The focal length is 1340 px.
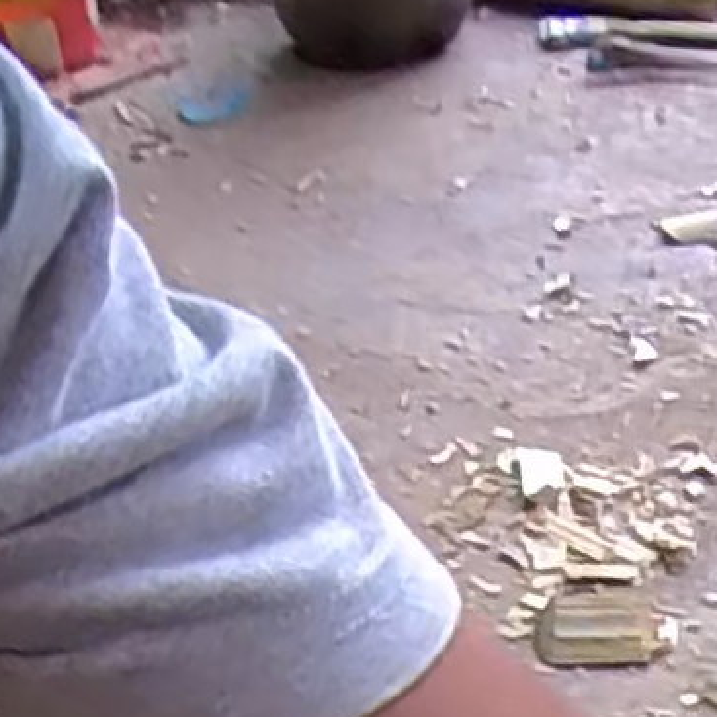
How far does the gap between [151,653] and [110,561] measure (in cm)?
1.6

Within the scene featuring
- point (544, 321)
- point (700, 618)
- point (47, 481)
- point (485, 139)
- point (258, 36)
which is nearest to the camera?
point (47, 481)

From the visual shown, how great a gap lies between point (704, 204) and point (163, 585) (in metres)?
1.004

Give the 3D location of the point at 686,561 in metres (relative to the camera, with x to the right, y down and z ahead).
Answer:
(0.192, 0.119, 0.777)

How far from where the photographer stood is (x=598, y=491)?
84.1cm

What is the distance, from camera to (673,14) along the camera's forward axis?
4.671 feet

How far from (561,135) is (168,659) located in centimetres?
113.1

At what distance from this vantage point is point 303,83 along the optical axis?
4.902 ft

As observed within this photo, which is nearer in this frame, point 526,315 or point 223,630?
point 223,630

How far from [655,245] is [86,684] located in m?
0.947

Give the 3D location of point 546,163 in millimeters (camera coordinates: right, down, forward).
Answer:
(174, -182, 1229)

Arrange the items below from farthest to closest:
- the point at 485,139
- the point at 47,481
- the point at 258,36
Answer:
the point at 258,36
the point at 485,139
the point at 47,481

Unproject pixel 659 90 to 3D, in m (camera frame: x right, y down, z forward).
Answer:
(0.310, -0.276, 1.351)

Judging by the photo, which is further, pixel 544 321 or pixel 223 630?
pixel 544 321

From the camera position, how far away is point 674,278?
1044mm

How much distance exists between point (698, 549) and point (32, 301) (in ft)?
2.119

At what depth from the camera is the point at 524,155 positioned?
4.131 ft

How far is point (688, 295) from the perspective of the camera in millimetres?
1015

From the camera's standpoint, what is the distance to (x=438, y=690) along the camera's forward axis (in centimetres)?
23.6

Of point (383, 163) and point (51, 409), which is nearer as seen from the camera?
point (51, 409)

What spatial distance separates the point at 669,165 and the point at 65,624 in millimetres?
1075

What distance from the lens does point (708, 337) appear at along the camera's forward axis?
0.972 metres

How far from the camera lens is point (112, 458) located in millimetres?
200
